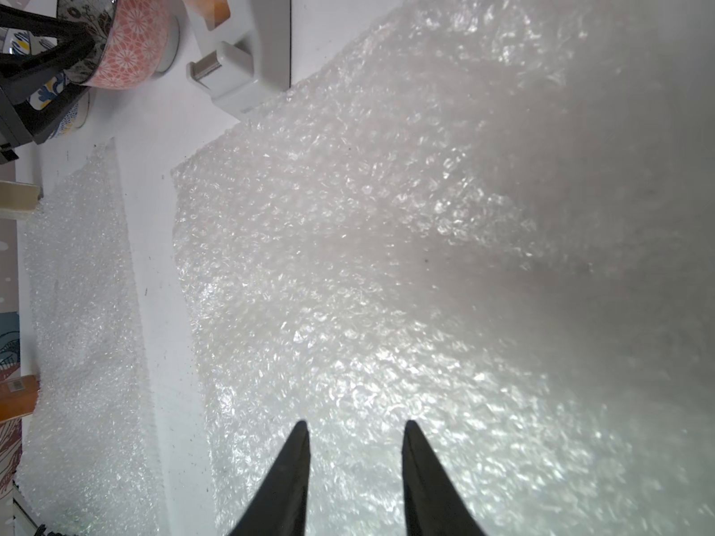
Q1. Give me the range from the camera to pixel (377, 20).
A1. 16.3cm.

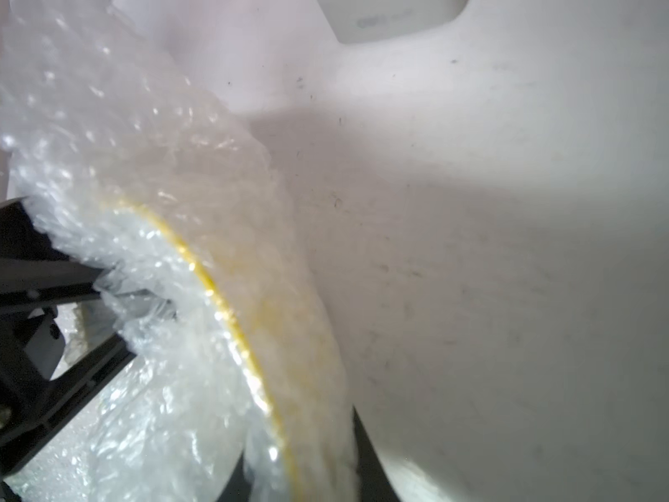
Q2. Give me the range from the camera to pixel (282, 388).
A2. 6.2cm.

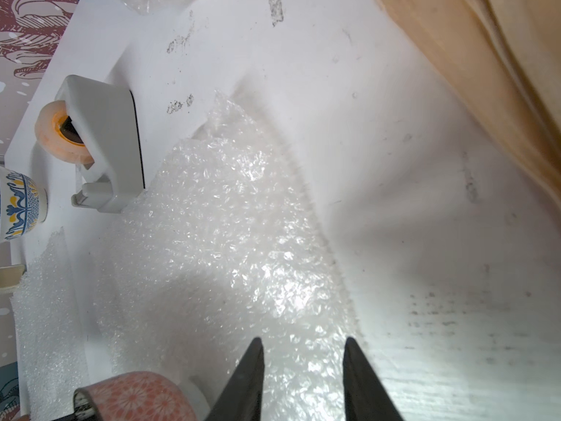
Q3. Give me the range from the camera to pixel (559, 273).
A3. 7.9cm.

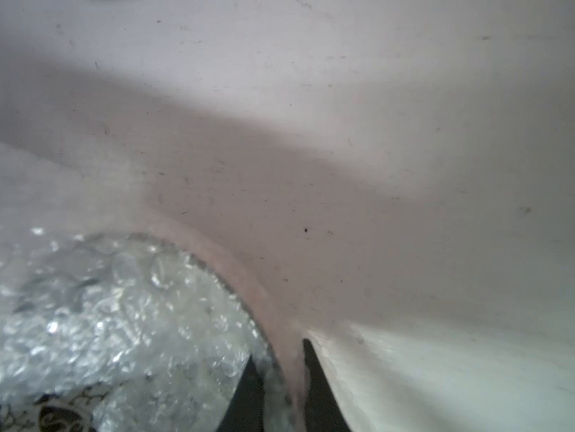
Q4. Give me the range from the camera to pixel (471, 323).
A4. 10.4cm.

